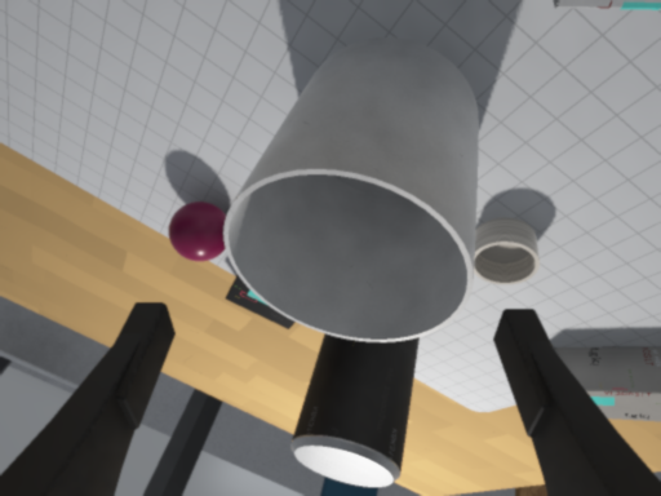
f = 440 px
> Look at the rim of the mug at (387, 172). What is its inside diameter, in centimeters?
8.7
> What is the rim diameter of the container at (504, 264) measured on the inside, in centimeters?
3.2
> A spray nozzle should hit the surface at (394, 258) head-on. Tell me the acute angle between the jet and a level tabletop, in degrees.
1
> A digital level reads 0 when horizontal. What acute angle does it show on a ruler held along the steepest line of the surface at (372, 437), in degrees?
90
